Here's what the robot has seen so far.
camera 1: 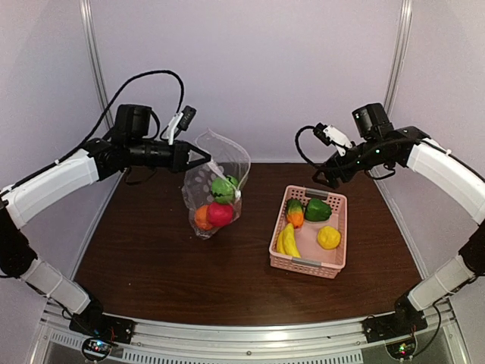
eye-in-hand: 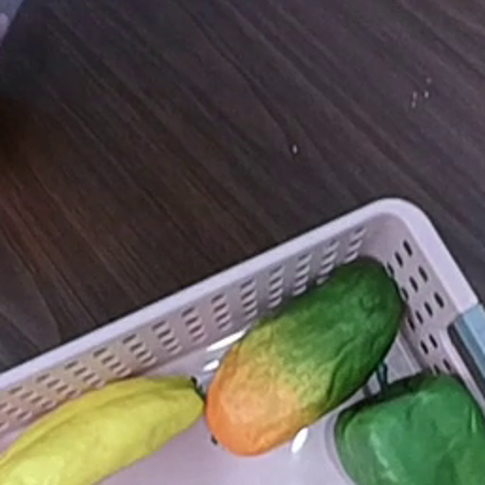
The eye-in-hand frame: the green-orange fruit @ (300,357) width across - 55 mm
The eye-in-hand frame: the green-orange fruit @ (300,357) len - 117 mm
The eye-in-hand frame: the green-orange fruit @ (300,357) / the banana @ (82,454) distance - 111 mm
